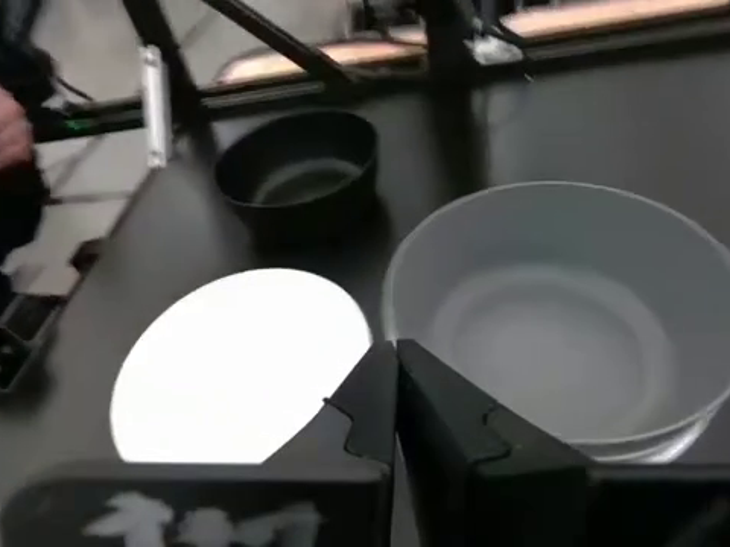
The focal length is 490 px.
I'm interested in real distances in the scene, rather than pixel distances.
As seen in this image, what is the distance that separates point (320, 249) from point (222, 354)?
0.139 metres

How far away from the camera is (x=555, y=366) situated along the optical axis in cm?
28.0

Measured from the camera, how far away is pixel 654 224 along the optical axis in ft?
0.861

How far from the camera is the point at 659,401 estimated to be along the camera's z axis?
0.777 ft

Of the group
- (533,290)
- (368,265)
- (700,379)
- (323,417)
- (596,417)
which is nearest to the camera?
(323,417)

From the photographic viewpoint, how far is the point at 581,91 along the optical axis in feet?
1.776

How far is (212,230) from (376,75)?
30.3 cm

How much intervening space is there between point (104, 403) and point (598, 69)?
60.4 centimetres

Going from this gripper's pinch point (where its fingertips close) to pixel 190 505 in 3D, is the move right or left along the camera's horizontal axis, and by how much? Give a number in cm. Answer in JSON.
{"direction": "left", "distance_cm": 1.9}

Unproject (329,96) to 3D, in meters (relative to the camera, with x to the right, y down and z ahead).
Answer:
(-0.047, -0.231, 0.641)

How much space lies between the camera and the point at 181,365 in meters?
0.310

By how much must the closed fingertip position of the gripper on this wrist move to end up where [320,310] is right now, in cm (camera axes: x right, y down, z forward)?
(-3.8, 0.8, 24.1)

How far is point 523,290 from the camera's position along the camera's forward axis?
31.5cm

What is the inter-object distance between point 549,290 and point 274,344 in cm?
19.2

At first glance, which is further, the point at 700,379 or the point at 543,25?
the point at 543,25

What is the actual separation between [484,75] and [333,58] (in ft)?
0.695

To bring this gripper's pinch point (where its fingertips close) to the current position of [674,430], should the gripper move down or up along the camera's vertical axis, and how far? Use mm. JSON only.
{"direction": "down", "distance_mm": 42}

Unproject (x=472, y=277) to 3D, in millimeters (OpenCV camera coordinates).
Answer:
(67, 3, 315)

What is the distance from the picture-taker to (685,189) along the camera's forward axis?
1.351 ft

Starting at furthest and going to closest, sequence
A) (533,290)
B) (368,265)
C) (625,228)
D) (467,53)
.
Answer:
(467,53) → (368,265) → (533,290) → (625,228)

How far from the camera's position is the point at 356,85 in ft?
2.074

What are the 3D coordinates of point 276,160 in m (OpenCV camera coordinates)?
(-0.095, -0.120, 0.519)

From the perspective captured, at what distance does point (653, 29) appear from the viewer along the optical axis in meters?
0.584

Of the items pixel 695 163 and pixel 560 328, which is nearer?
pixel 560 328

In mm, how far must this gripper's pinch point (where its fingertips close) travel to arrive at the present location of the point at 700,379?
183

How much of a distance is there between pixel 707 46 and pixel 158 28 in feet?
2.094

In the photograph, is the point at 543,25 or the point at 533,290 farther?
the point at 543,25
